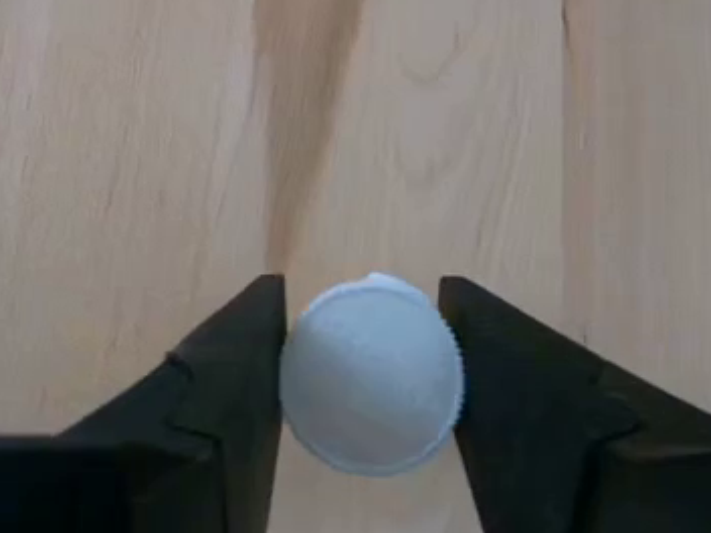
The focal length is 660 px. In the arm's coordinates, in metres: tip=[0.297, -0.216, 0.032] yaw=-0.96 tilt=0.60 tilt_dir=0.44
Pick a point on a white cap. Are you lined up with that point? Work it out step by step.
White cap: at (370, 376)
Going straight down, the gripper lands at: (373, 309)
Gap right in the image ≈ -0.004 m
Gap up in the image ≈ -0.011 m
Image right, in the arm's axes = (cos(yaw), sin(yaw)) = (cos(-0.96), sin(-0.96)) = (0.574, -0.819)
Image up, in the arm's axes = (-sin(yaw), cos(yaw)) = (0.819, 0.574)
Move = gap right · image right + gap up · image up = -0.004 · (0.574, -0.819) + (-0.011) · (0.819, 0.574) = (-0.011, -0.003) m
Target = tip + move = (0.297, -0.216) + (-0.011, -0.003) = (0.286, -0.219) m
Length of the move = √((-0.011)² + (-0.003)²) = 0.011 m
Lined up (within 0.02 m)? 0.011 < 0.02, so yes
